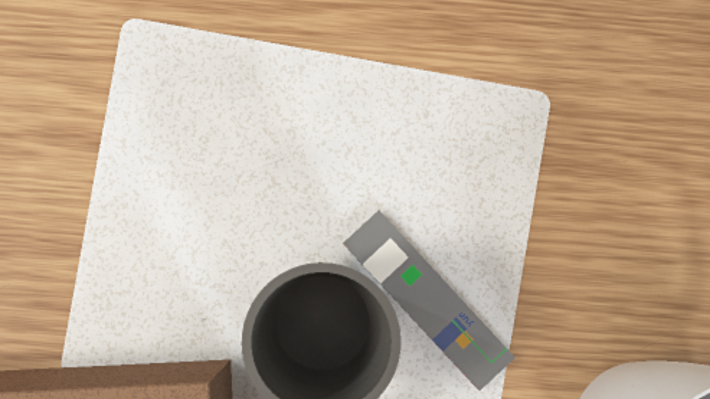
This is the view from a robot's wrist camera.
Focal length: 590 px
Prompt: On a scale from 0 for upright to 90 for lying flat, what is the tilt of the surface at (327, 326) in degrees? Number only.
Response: 90

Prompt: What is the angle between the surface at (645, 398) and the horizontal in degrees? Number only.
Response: 88

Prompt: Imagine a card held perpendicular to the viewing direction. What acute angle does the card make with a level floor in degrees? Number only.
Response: 6

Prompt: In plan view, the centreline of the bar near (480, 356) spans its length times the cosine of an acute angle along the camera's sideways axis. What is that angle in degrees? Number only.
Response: 47

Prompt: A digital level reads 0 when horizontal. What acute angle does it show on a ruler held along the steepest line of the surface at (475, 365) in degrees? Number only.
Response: 0

